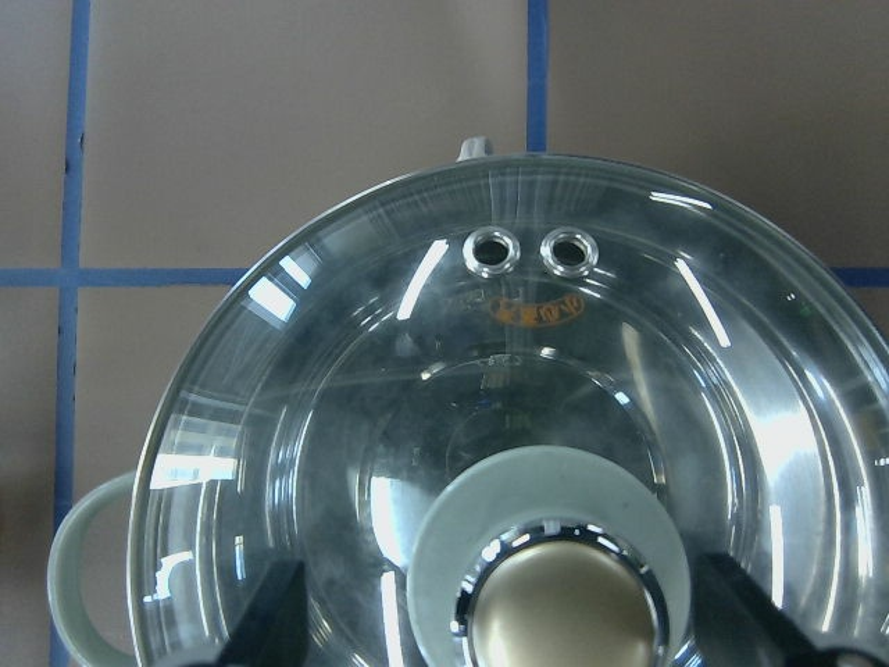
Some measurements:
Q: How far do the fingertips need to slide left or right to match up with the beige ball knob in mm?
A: 12 mm right.
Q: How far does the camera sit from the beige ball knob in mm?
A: Around 131 mm.
